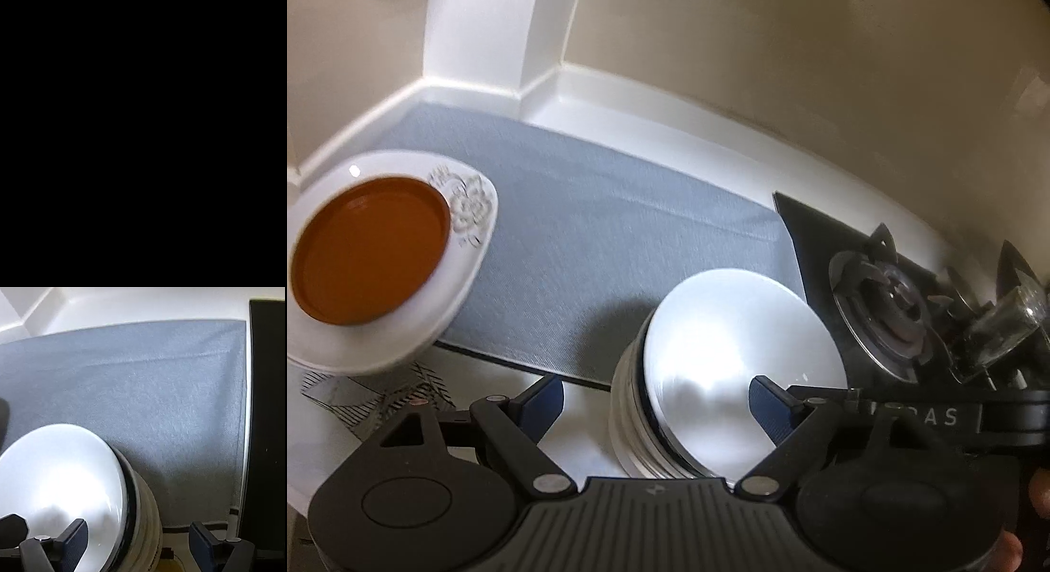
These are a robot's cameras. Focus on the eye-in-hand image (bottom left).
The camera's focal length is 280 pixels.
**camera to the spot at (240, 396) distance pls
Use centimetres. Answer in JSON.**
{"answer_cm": 26}

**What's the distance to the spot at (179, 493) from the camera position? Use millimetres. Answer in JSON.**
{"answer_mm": 237}

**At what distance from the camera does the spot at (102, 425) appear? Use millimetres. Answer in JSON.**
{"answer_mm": 310}

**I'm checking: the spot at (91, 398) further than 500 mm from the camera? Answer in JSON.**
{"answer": false}

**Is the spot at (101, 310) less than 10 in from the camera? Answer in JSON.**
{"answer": false}

